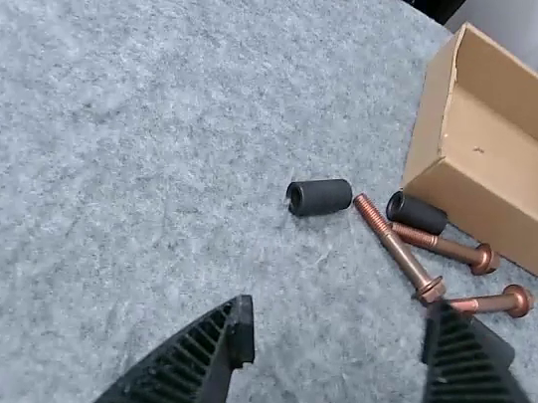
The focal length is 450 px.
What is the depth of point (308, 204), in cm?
25.5
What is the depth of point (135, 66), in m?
0.287
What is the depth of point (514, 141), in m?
0.382
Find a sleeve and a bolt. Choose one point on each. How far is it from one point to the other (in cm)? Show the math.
Sleeve: pixel (320, 195), depth ~ 25.9 cm
Bolt: pixel (398, 250), depth ~ 26.6 cm
Offset in the image plane ~ 5.6 cm
Depth offset = 26.6 - 25.9 = 0.7 cm
Straight-line distance = sqrt(offset in the image plane**2 + depth offset**2) = sqrt(5.6**2 + 0.7**2) = 5.6 cm
